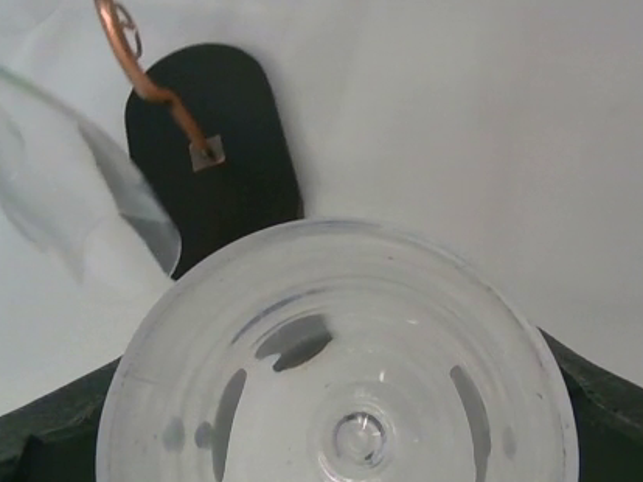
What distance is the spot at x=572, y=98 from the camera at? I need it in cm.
45 centimetres
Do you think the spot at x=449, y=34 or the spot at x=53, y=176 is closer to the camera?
the spot at x=53, y=176
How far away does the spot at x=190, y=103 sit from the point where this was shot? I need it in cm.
50 centimetres
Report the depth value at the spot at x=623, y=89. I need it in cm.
45 centimetres
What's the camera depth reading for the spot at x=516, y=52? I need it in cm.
48 centimetres
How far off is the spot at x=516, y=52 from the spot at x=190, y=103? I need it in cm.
27 centimetres
